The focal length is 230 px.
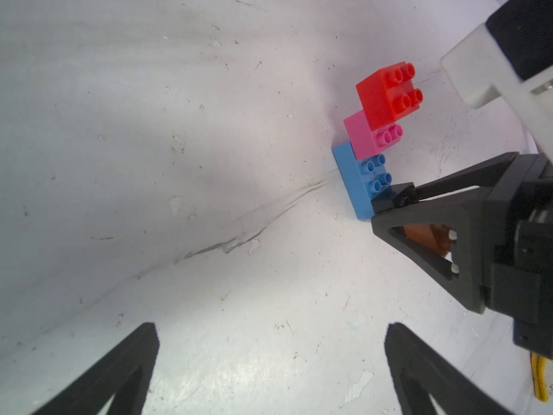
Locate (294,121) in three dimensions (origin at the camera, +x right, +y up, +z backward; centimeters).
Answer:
(1.4, 6.4, -18.2)

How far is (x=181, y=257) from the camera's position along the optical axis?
136 millimetres

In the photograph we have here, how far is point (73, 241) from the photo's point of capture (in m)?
0.113

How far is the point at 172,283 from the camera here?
0.434 feet

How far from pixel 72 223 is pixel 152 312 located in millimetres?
58

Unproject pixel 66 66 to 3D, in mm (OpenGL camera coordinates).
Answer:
(-108, 67, -117)

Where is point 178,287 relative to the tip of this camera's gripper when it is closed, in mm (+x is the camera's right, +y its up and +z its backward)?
(-56, 6, -38)

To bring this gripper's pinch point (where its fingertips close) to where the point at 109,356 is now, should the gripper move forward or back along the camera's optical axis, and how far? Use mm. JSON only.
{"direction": "back", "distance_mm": 22}

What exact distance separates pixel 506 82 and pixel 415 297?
190 millimetres

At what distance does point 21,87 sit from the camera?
0.357ft

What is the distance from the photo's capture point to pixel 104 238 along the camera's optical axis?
0.119 meters

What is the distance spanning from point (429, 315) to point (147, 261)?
26.8cm

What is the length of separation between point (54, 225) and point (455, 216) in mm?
213

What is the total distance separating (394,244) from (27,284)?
0.742 feet

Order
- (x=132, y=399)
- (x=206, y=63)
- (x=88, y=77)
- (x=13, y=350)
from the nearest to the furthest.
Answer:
(x=132, y=399)
(x=13, y=350)
(x=88, y=77)
(x=206, y=63)

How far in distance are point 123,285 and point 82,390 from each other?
66 mm

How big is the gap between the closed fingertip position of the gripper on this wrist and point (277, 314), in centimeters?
6.8

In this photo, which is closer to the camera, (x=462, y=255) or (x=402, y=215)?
(x=462, y=255)

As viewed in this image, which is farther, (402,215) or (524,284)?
(402,215)

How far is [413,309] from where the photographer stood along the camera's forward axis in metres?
0.231

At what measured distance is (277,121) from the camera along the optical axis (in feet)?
0.574

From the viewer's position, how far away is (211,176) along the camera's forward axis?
0.148m

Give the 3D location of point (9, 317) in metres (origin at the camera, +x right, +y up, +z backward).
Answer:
(-0.116, -0.045, -0.101)

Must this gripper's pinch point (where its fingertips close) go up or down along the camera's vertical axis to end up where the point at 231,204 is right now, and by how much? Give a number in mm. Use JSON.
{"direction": "up", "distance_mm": 51}

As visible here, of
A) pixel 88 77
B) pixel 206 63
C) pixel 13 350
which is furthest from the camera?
pixel 206 63

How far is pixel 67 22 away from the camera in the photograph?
0.391 ft

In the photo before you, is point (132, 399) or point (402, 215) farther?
point (402, 215)
